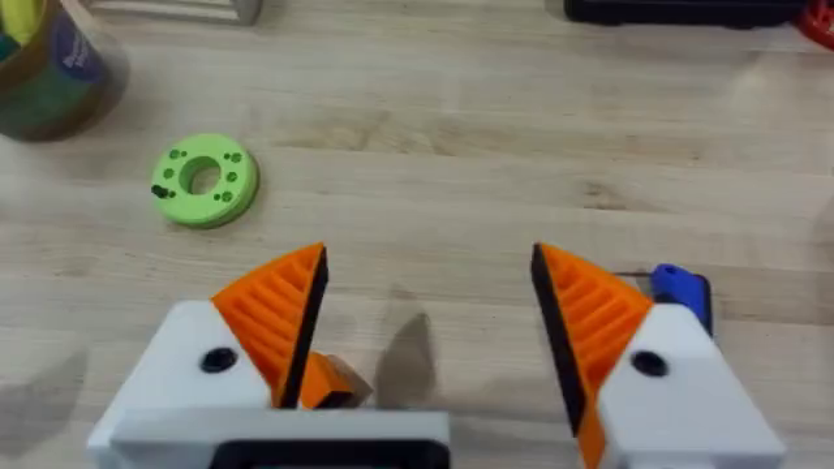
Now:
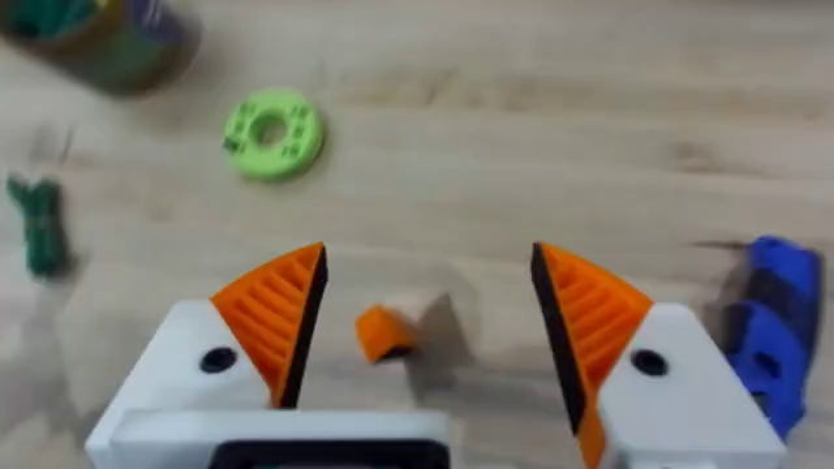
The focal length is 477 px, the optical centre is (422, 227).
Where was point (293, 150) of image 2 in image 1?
[227, 195]
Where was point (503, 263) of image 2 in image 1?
[445, 301]
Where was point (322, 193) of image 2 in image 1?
[258, 238]
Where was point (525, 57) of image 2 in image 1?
[451, 106]
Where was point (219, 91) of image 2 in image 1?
[146, 137]
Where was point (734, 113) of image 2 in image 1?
[634, 156]
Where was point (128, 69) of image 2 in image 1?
[44, 115]
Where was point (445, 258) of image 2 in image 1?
[383, 297]
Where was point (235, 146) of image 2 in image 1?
[163, 193]
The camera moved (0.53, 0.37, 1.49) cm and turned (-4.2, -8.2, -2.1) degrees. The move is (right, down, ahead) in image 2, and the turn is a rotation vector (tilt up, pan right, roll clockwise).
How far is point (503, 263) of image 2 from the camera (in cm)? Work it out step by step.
Same point in image 1: (445, 301)
Lens distortion: small
Corrected for the turn = (445, 301) rotated by (4.2, 8.2, 2.1) degrees = (512, 268)
Parallax in x = 512 - 503 = 9 px, too small to triangulate
Depth ≈ 38.4 cm
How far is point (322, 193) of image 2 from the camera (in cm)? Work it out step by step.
Same point in image 1: (258, 238)
Lens distortion: small
Corrected for the turn = (258, 238) rotated by (4.2, 8.2, 2.1) degrees = (331, 199)
Parallax in x = 331 - 322 = 9 px, too small to triangulate
Depth ≈ 42.3 cm
